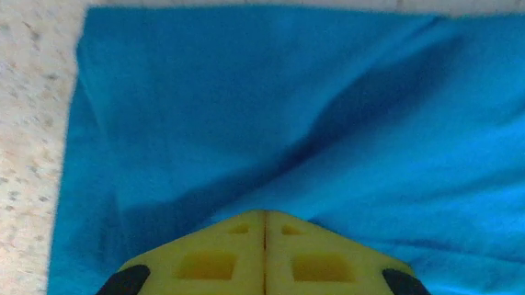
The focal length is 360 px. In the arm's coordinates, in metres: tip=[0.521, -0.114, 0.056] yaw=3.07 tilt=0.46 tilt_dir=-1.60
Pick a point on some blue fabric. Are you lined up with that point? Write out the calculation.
Blue fabric: pixel (393, 130)
Spot straight below the gripper: (267, 197)
Gap right in the picture: about 0.041 m
Gap up in the picture: about 0.023 m
Picture right, in the arm's axes = (cos(yaw), sin(yaw)) = (cos(3.07), sin(3.07)) = (-0.997, 0.072)
Picture up, in the arm's axes = (-sin(yaw), cos(yaw)) = (-0.072, -0.997)
Move = gap right * picture right + gap up * picture up = 0.041 * (-0.997, 0.072) + 0.023 * (-0.072, -0.997) = (-0.043, -0.020) m
New position = tip + move = (0.521, -0.114) + (-0.043, -0.020) = (0.478, -0.134) m
Distance to move = sqrt((-0.043)^2 + (-0.020)^2) = 0.047 m
Lined up (within 0.02 m)? 0.047 >= 0.02, so no
